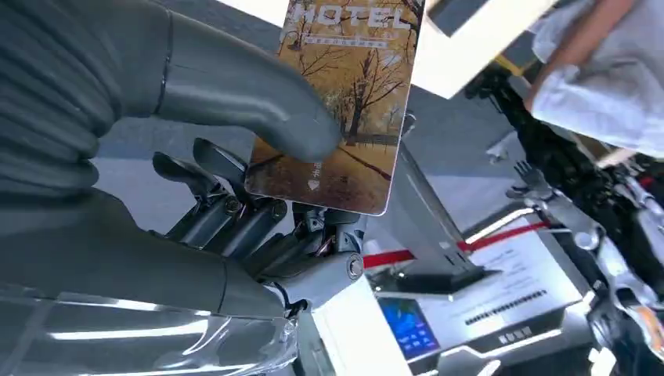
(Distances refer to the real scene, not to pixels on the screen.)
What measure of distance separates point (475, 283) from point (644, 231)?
0.953 metres

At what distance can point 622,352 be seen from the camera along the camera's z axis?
373.8 cm

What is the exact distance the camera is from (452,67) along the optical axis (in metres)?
0.497

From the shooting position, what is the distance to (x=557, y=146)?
175.2 centimetres

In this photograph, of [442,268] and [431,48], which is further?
[442,268]

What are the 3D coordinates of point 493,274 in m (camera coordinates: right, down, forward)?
(0.616, 0.321, 1.290)

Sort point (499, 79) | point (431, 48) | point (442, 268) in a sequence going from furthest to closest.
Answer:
point (499, 79) → point (442, 268) → point (431, 48)

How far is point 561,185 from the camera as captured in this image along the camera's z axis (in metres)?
1.672

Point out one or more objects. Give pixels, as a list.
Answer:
- tree-printed card (345, 117)

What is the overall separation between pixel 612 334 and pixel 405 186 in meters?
4.014

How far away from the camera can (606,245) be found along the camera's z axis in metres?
1.470

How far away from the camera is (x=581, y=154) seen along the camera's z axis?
5.725 feet

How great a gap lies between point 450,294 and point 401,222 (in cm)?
36.4

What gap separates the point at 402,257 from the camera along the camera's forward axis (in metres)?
1.328

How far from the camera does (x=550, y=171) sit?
1.729m

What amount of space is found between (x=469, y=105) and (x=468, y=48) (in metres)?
1.989

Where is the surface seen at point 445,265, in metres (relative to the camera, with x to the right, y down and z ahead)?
(0.414, 0.276, 1.242)

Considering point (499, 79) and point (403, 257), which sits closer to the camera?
point (403, 257)
